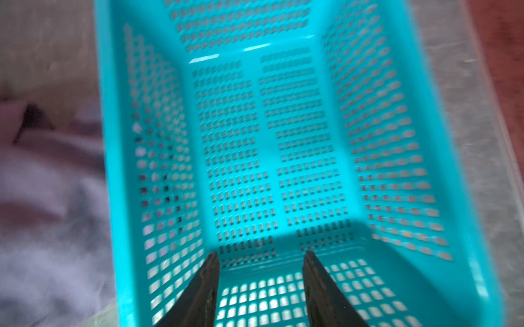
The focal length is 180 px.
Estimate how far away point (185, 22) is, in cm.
22.3
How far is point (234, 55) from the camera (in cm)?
26.9
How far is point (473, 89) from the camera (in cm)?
25.4
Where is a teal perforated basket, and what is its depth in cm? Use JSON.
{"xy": [279, 145], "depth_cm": 25.2}
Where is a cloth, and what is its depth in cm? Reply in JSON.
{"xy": [57, 283], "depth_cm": 16.6}
